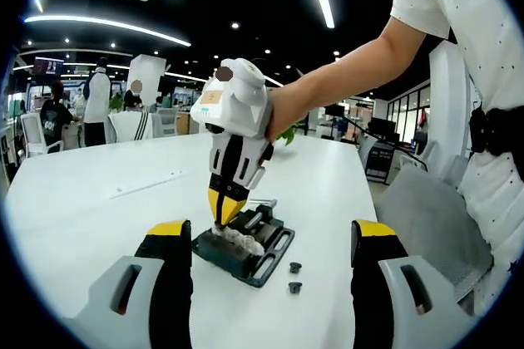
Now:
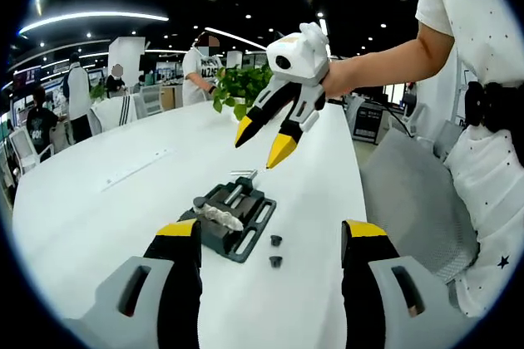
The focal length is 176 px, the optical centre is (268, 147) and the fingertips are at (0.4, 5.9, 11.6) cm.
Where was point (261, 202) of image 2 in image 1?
[280, 231]
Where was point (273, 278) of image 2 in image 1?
[291, 304]
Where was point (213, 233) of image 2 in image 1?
[233, 255]
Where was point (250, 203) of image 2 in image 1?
[270, 230]
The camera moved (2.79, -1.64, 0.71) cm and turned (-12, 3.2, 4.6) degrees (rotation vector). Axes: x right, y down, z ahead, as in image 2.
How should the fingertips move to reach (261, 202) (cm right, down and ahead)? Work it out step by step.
Match in image 1: (280, 231)
Lens distortion: too large to triangulate
Estimated depth ≈ 32.7 cm
Right of the camera ≈ -1.3 cm
Down from the camera ≈ 10.6 cm
From the fingertips = (right, down, depth) − fingertips = (-1.3, 10.6, 32.7) − (0.4, 5.9, 11.6) = (-1.7, 4.7, 21.1) cm
Would closing now pinch that exact spot? no
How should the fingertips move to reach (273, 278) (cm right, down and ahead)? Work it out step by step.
Match in image 1: (291, 304)
Lens distortion: too large to triangulate
Estimated depth ≈ 18.9 cm
Right of the camera ≈ 0.8 cm
Down from the camera ≈ 17.8 cm
From the fingertips = (right, down, depth) − fingertips = (0.8, 17.8, 18.9) − (0.4, 5.9, 11.6) = (0.4, 11.9, 7.3) cm
Would closing now pinch that exact spot? no
